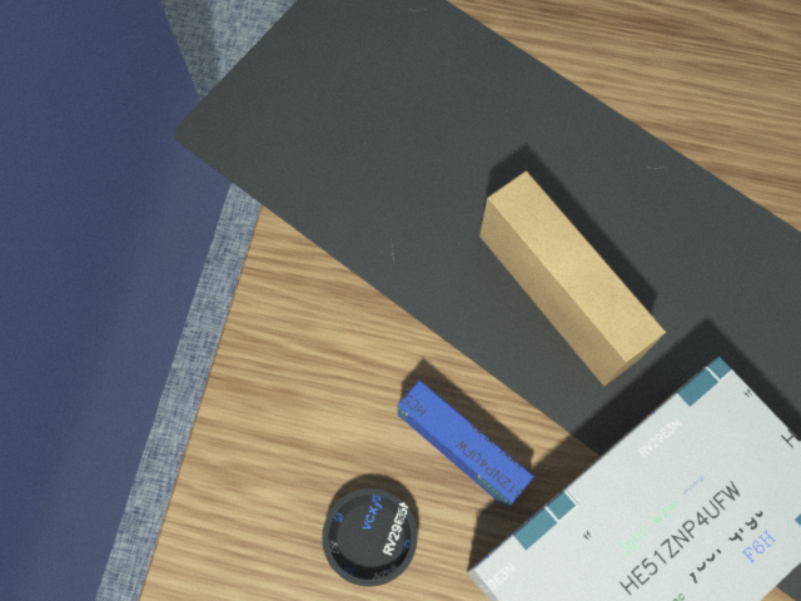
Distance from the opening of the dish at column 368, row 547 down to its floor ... 1.5 centimeters
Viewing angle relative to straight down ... 18°
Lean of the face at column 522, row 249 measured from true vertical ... 1°
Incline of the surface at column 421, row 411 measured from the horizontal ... 0°
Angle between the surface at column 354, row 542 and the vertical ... 90°
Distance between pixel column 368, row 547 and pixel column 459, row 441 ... 8.8 centimeters
